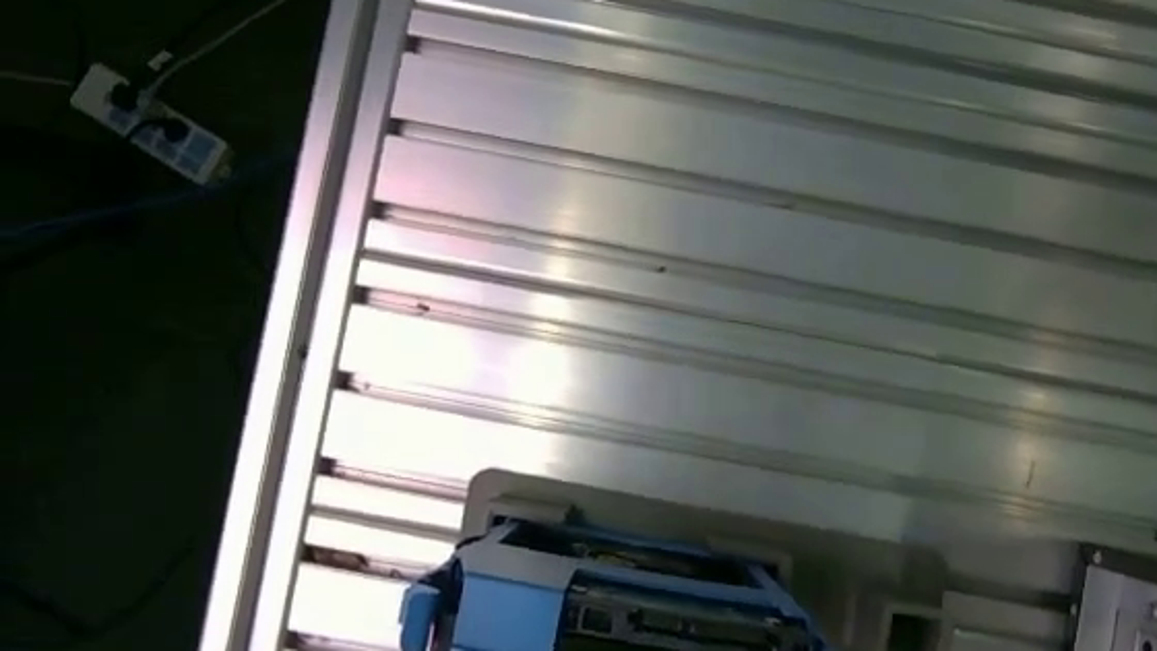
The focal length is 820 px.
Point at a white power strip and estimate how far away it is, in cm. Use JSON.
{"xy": [199, 156], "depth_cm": 117.7}
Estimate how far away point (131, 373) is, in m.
1.177
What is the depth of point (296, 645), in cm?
37.3
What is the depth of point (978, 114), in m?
0.384
